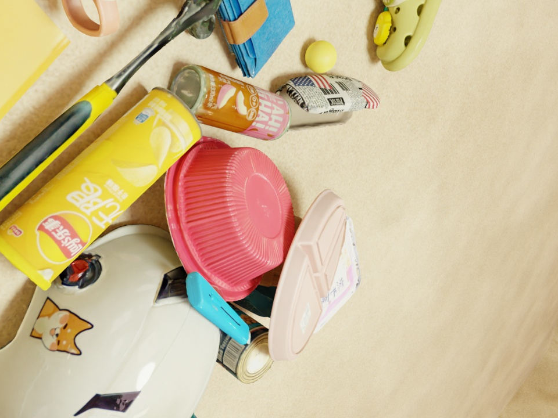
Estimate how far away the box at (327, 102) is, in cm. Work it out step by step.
Edges: (288, 106), (377, 94)
Real size across the line of sight ≈ 11.6 cm
Apparent size = √((377 − 288)² + (106 − 94)²) = 90 px
Focal length ≈ 530 px
Distance = focal length × real size ÷ apparent size = 530 × 11.6 ÷ 90 = 68.3 cm
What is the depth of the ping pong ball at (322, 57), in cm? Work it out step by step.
Edges: (320, 40), (320, 73)
Real size across the line of sight ≈ 4.3 cm
Apparent size = 73 − 40 = 33 px
Distance = focal length × real size ÷ apparent size = 530 × 4.3 ÷ 33 = 69.1 cm
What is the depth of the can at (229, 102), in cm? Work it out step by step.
Edges: (171, 83), (288, 128)
Real size across the line of sight ≈ 14.0 cm
Apparent size = √((288 − 171)² + (128 − 83)²) = 125 px
Distance = focal length × real size ÷ apparent size = 530 × 14.0 ÷ 125 = 59.4 cm
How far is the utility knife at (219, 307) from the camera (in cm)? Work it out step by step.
Edges: (185, 279), (247, 344)
Real size across the line of sight ≈ 9.5 cm
Apparent size = √((247 − 185)² + (344 − 279)²) = 90 px
Distance = focal length × real size ÷ apparent size = 530 × 9.5 ÷ 90 = 55.9 cm
